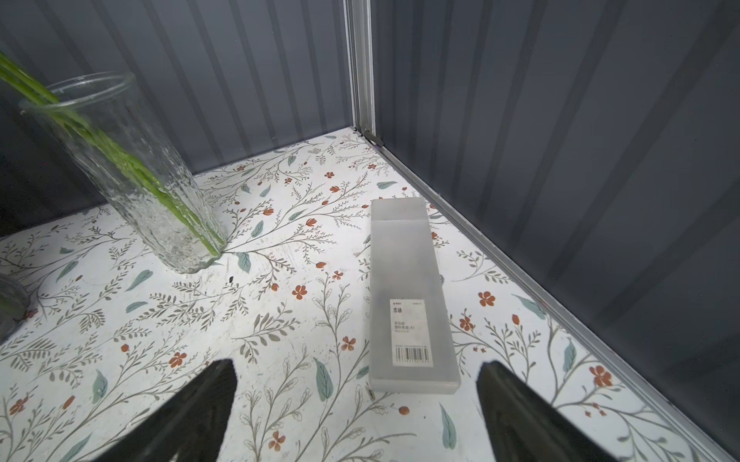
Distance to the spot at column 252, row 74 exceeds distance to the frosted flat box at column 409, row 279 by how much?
about 194 mm
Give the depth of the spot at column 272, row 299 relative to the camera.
about 286 mm
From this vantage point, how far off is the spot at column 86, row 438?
about 211 mm
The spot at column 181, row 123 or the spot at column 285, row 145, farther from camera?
the spot at column 285, row 145
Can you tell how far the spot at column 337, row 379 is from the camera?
about 227 mm
